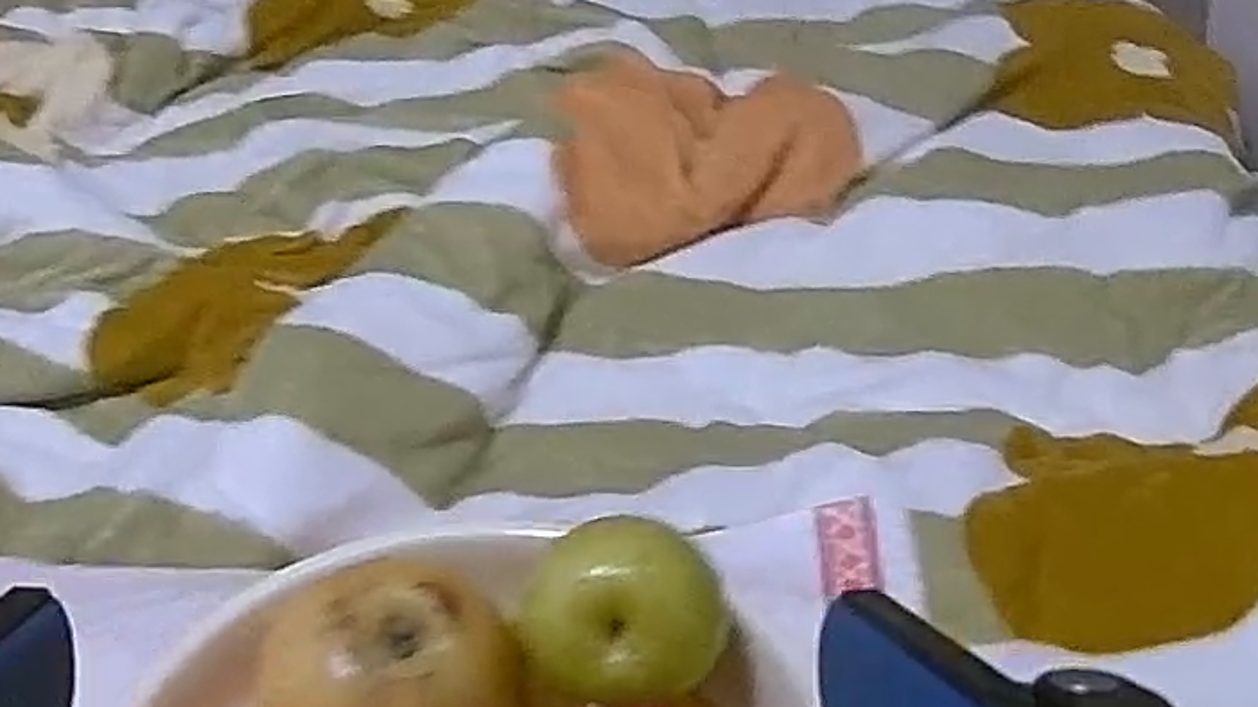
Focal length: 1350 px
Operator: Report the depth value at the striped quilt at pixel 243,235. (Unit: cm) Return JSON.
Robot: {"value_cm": 93.8}
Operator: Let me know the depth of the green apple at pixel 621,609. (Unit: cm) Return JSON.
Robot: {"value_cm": 32.6}
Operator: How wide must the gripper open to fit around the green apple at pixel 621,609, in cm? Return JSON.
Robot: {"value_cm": 5.2}
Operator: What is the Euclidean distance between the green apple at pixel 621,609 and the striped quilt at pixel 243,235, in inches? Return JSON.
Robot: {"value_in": 25.6}
